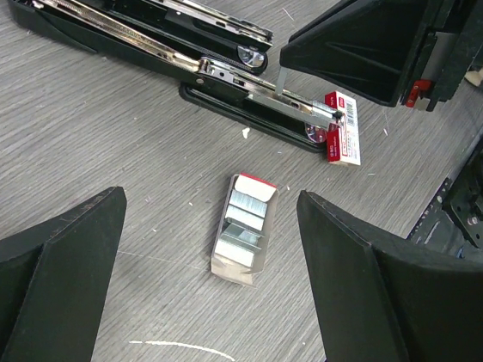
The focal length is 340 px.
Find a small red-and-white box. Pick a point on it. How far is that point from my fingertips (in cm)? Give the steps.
Where the fingertips would meet: pixel (210, 195), depth ≈ 14.9 cm
Small red-and-white box: pixel (344, 136), depth ≈ 31.6 cm
Forward = object depth - fingertip depth = 31.6 - 14.9 = 16.7 cm
Right of the fingertips ≈ 12.3 cm
Down from the fingertips ≈ -3.6 cm
Total distance = √(forward² + right² + down²) = √(16.7² + 12.3² + (-3.6)²) = 21.1 cm
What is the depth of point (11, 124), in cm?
22.1
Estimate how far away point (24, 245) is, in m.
0.082
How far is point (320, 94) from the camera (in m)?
0.350
